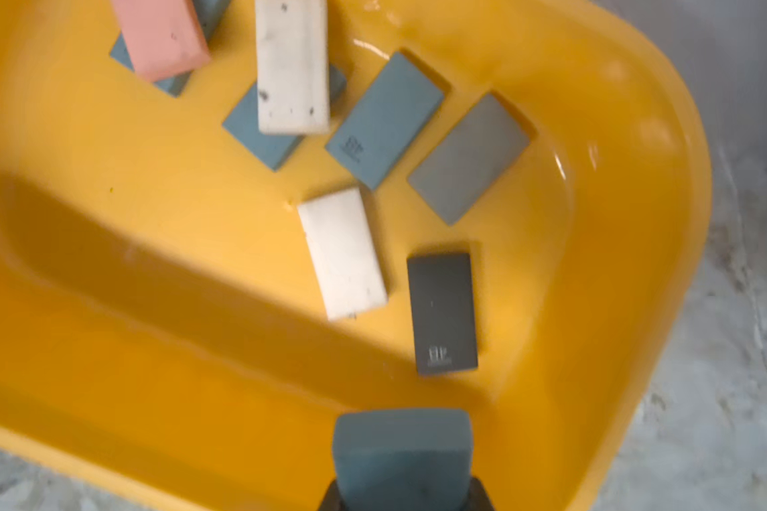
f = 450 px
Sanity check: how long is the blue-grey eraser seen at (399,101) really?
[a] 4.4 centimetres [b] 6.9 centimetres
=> a
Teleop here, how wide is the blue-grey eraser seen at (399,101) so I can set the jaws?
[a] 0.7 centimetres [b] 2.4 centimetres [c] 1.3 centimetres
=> b
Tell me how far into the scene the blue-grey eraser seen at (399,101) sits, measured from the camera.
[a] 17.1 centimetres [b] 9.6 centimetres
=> a
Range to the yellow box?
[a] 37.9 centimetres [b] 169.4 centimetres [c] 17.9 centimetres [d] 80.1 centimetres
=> c
